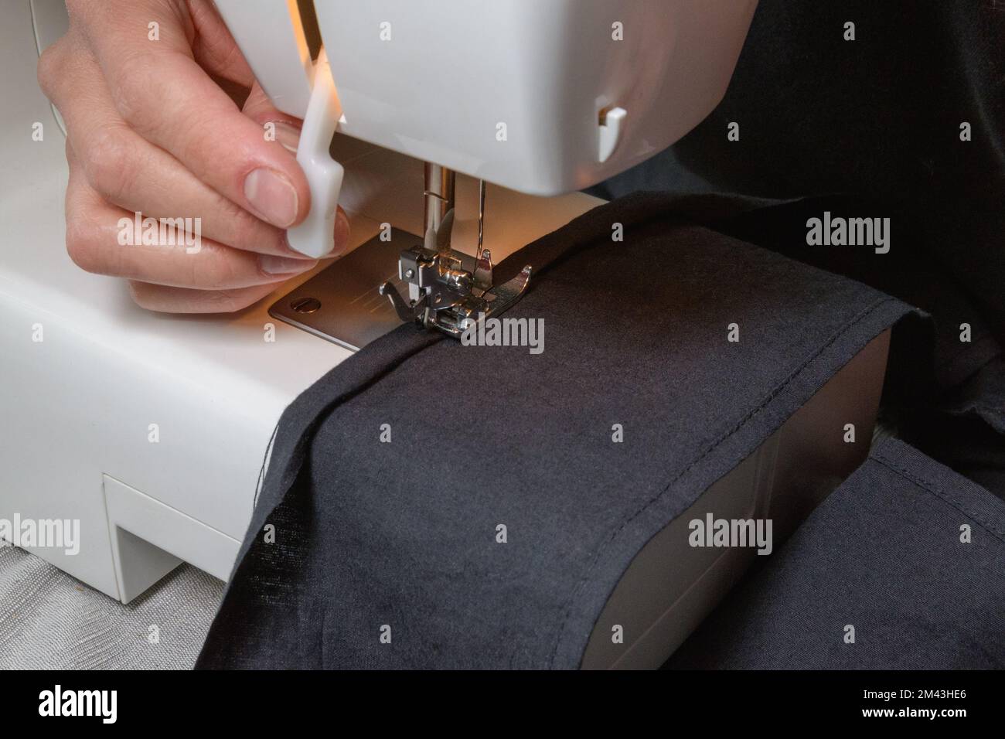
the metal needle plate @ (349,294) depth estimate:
44.8 centimeters
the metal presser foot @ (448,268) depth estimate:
42.5 centimeters
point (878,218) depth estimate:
51.4 centimeters
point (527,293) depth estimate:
43.8 centimeters
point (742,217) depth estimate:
50.1 centimeters
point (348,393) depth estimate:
40.0 centimeters
